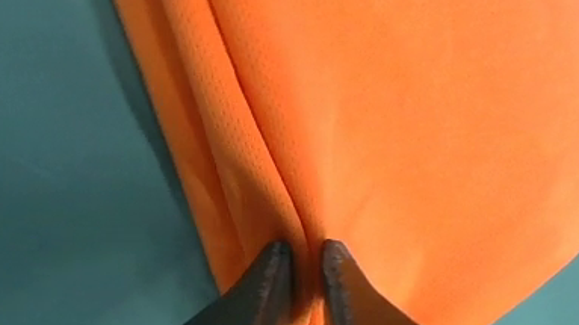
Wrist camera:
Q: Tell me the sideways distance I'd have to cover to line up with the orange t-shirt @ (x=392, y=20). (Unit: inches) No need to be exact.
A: Right: 1 in.
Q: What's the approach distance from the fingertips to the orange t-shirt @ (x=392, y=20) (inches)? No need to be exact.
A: Approx. 2 in.
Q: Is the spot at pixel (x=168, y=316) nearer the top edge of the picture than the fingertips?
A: No.
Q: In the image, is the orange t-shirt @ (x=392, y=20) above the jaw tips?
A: Yes.
